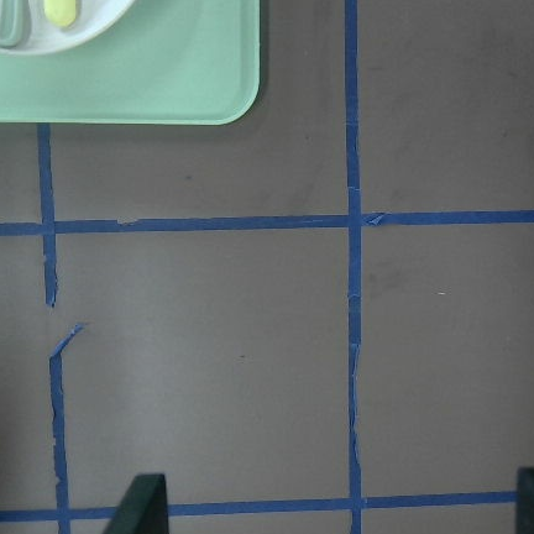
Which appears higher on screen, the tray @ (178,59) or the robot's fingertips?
the tray @ (178,59)
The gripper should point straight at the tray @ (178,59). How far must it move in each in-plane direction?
11 centimeters to the left and 20 centimeters up
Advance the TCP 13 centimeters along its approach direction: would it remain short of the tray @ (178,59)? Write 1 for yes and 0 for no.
1
